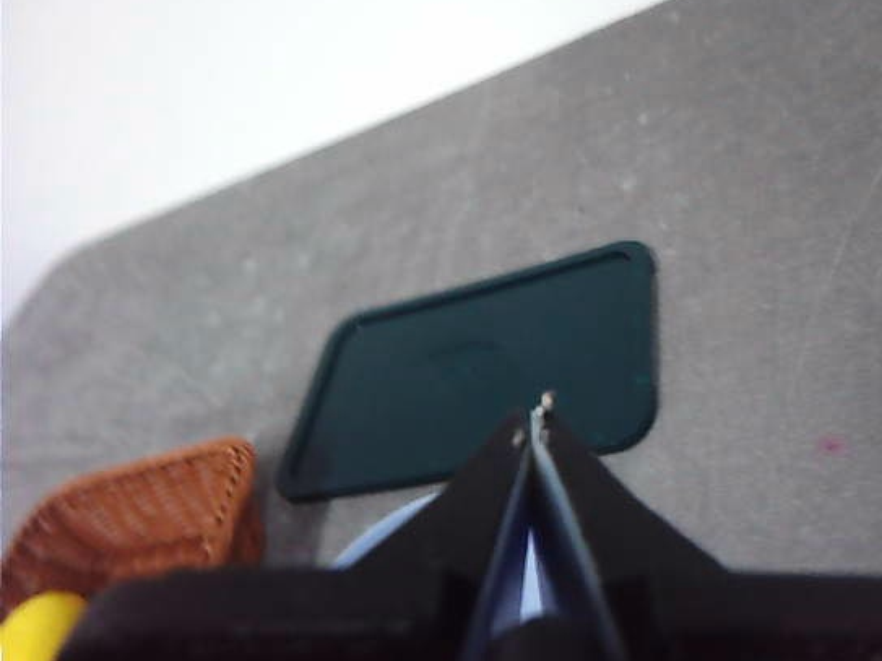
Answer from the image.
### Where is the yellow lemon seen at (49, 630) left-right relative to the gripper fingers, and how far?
Left: 10.9 inches

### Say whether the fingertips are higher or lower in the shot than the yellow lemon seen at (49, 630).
Higher

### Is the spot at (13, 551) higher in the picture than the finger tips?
No

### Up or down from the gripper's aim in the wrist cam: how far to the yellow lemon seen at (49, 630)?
Down: 10.4 inches

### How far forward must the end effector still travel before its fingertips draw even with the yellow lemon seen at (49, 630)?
8.0 inches

